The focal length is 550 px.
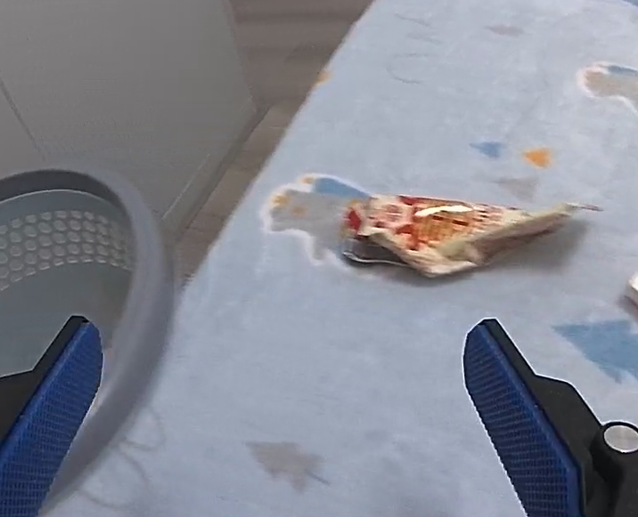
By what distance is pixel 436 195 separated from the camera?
29.1 cm

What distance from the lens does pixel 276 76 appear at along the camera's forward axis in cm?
126.0

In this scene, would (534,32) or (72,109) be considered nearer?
(534,32)

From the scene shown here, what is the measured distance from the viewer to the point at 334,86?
1.230 feet

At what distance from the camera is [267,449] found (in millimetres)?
217

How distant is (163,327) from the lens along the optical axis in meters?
0.256

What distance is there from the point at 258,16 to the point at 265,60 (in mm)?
294

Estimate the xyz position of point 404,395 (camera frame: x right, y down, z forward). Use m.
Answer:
(0.036, 0.058, 0.222)

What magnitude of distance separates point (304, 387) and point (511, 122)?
0.672 feet

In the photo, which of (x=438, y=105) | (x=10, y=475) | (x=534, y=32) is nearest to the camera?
(x=10, y=475)

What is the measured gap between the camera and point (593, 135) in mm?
296

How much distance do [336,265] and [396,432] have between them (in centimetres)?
9.3

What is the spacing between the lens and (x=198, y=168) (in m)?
0.990

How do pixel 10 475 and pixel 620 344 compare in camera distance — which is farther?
pixel 620 344

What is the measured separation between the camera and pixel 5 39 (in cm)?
54.5

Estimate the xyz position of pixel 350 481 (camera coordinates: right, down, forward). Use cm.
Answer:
(1.3, 8.8, 20.2)

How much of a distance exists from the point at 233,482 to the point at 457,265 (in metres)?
0.137

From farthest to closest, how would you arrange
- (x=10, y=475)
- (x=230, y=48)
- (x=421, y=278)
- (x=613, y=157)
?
(x=230, y=48), (x=613, y=157), (x=421, y=278), (x=10, y=475)

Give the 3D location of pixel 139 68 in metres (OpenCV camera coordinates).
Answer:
(-0.281, -0.292, 0.785)

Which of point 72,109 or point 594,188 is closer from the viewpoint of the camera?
point 594,188

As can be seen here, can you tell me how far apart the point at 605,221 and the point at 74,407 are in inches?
10.07

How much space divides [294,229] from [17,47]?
1.670ft

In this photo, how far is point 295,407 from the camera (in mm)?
227
